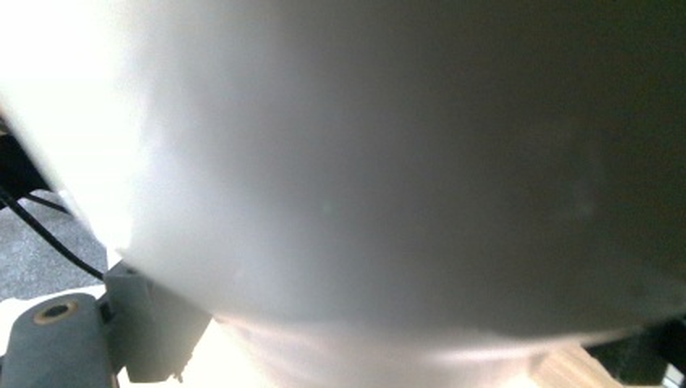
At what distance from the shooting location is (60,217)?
1.47 meters

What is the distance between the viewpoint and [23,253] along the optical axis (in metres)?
1.32

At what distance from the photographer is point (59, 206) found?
1.43 m

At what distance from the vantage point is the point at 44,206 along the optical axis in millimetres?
1522

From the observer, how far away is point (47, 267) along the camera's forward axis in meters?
1.25
